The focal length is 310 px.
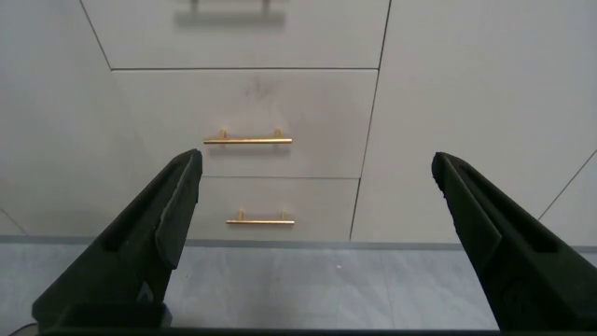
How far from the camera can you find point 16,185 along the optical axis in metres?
0.67

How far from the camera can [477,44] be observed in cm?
42.9

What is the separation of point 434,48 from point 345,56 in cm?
12.6

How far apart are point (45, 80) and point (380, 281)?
776mm

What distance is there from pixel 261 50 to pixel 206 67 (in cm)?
9.0

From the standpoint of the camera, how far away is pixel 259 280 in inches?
29.38

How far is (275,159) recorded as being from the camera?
59.2 centimetres

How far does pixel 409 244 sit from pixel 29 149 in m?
0.89

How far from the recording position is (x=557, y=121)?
1.717 ft

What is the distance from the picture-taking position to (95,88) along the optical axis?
49.3cm

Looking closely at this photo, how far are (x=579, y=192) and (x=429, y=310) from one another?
415 mm

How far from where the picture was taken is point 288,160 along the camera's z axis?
594mm

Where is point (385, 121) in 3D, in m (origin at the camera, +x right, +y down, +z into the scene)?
(0.151, -0.076, 0.524)

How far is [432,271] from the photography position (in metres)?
0.76

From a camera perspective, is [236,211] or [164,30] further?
[236,211]

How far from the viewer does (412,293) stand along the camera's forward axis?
717mm

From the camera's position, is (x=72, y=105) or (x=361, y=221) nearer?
(x=72, y=105)

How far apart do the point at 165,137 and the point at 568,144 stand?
74.3 cm

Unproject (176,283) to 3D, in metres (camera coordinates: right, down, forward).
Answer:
(-0.296, 0.288, 0.749)

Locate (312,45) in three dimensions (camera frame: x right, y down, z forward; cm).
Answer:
(2.2, -17.2, 43.5)

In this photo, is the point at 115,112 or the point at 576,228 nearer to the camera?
the point at 115,112
